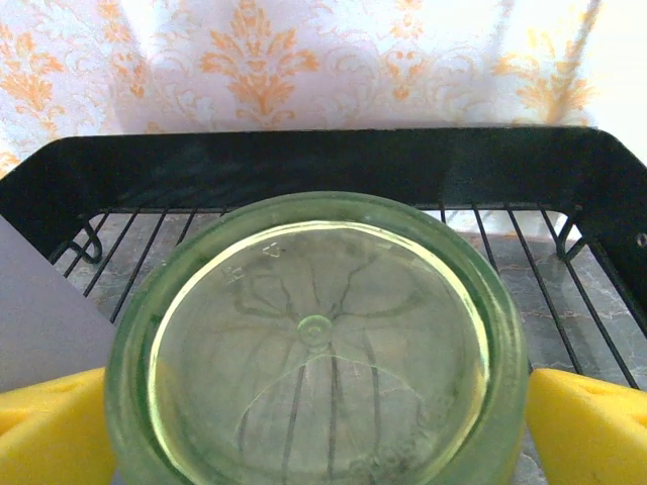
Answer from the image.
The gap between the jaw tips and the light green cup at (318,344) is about 24 mm.
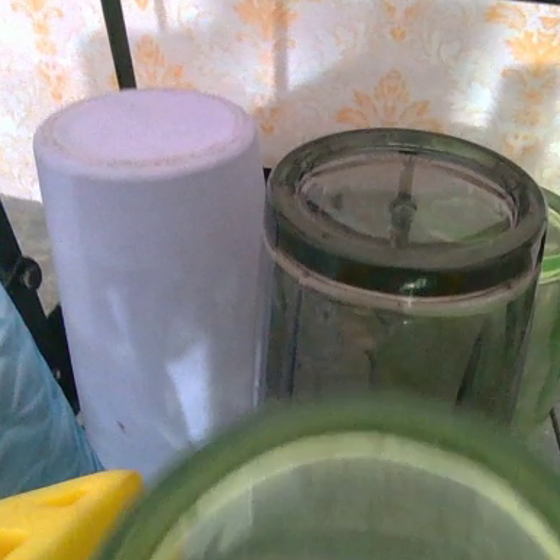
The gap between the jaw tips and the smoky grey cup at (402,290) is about 36 mm.
